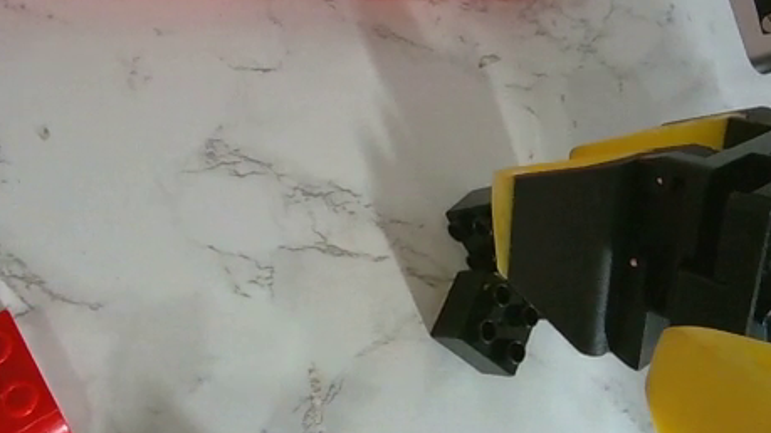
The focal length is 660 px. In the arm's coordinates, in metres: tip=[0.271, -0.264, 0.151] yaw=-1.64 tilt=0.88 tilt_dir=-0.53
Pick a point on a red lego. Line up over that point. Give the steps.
Red lego: pixel (12, 408)
Where the gripper would land: (118, 334)
Gap right in the image ≈ -0.032 m
Gap up in the image ≈ -0.019 m
Image right, in the arm's axes = (cos(yaw), sin(yaw)) = (cos(-1.64), sin(-1.64)) = (-0.069, -0.998)
Image up, in the arm's axes = (-sin(yaw), cos(yaw)) = (0.998, -0.069)
Move = gap right * image right + gap up * image up = -0.032 * (-0.069, -0.998) + (-0.019) * (0.998, -0.069) = (-0.017, 0.033) m
Target = tip + move = (0.271, -0.264) + (-0.017, 0.033) = (0.254, -0.231) m
Distance to move = sqrt((-0.017)^2 + 0.033^2) = 0.037 m
Lined up already (within 0.02 m)? 0.037 >= 0.02, so no
